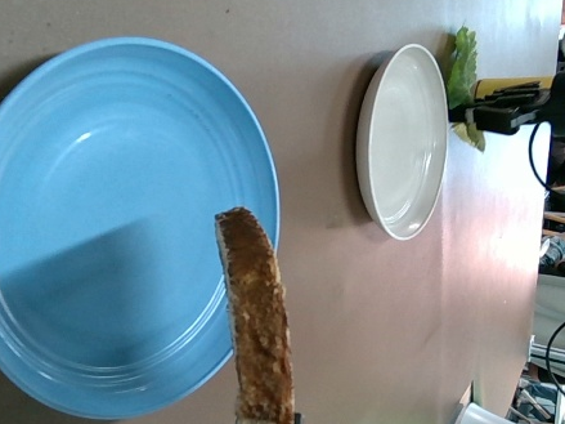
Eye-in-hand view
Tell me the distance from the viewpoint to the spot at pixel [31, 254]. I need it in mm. 238
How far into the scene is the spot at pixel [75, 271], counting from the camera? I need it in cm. 25.6
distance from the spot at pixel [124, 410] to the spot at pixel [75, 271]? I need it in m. 0.081
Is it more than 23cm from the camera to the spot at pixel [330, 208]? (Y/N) Y
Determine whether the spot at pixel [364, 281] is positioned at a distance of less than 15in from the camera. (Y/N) N
